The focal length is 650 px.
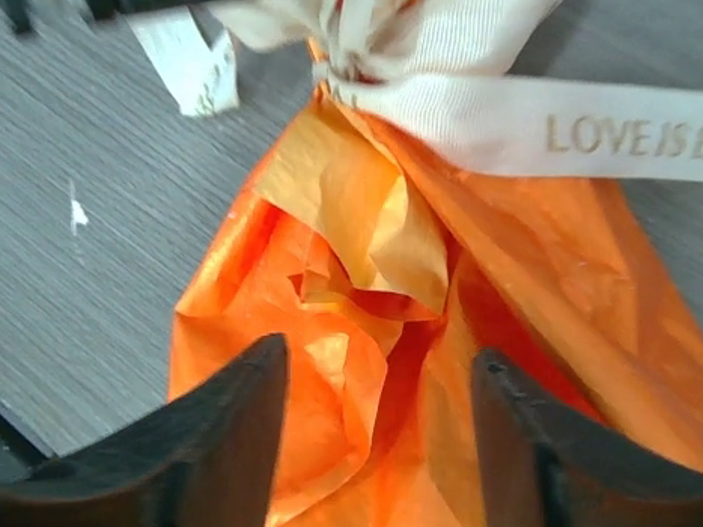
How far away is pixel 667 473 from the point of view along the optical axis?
7.3 cm

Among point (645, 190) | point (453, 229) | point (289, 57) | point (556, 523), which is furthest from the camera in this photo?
point (289, 57)

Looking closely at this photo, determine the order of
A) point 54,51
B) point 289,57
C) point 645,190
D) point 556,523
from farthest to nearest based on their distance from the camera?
1. point 54,51
2. point 289,57
3. point 645,190
4. point 556,523

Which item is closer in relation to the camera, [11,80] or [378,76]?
[378,76]

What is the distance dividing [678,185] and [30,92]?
26.6cm

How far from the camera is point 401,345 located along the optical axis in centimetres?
17.6

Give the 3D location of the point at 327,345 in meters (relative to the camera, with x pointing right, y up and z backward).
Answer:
(-0.007, -0.024, -0.191)

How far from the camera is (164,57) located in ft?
0.874

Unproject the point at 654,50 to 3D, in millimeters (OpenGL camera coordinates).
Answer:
(96, 68, -202)

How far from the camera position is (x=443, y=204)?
163mm

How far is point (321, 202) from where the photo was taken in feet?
0.583

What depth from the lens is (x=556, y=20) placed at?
21.3 centimetres

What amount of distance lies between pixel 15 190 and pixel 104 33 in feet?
0.269

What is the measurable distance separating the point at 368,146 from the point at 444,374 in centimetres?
6.4

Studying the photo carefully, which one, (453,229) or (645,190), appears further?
(645,190)

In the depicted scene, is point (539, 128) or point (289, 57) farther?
point (289, 57)

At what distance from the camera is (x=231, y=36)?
25.6 cm

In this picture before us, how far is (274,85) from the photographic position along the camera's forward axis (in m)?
0.251

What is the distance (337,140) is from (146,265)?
0.424ft

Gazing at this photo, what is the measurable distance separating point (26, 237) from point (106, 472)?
257 millimetres

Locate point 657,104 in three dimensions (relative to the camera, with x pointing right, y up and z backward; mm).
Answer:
(90, 47, -187)

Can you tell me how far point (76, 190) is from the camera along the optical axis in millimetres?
288
